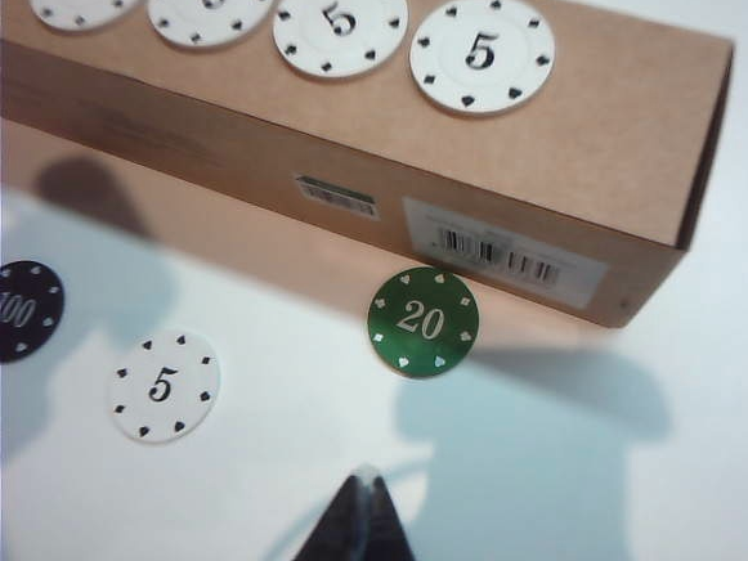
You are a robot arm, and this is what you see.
* **deeper of the box and the green chip at 421,323:** the green chip
